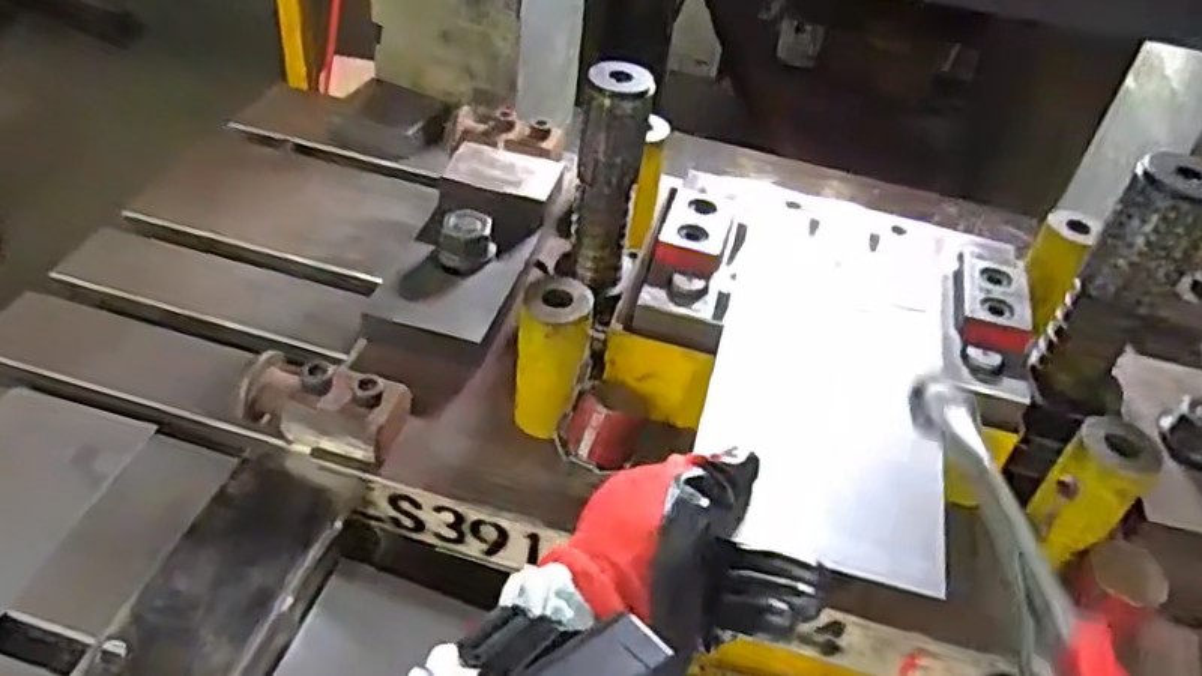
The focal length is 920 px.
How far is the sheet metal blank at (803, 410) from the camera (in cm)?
49.8
